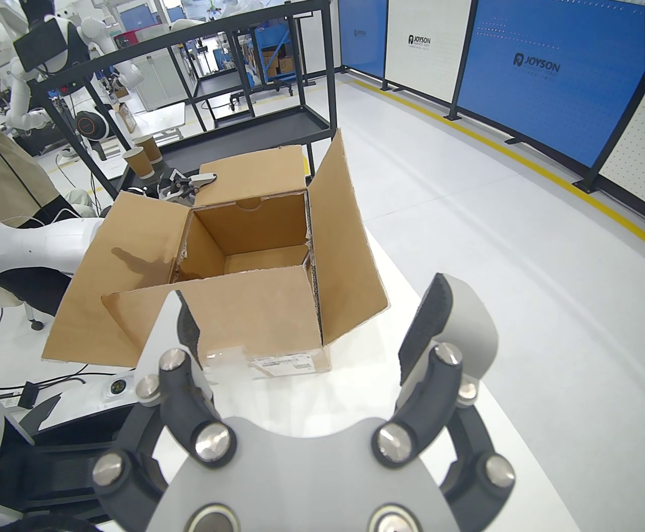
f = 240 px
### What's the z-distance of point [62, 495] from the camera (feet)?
About 1.8 feet

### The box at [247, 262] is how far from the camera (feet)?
About 1.7 feet

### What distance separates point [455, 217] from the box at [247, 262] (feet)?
About 4.6 feet

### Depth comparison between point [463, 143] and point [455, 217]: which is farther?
Point [463, 143]

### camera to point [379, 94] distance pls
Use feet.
About 9.9 feet

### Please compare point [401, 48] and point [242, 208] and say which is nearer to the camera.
Point [242, 208]

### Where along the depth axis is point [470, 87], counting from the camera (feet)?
About 6.5 feet

